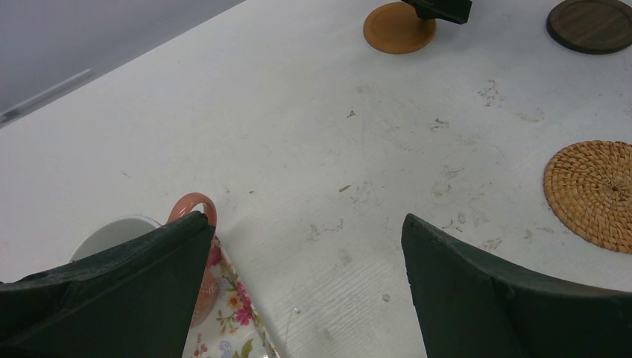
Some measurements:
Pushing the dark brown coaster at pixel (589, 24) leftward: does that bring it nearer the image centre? yes
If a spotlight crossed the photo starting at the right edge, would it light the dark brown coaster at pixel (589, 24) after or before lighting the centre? before
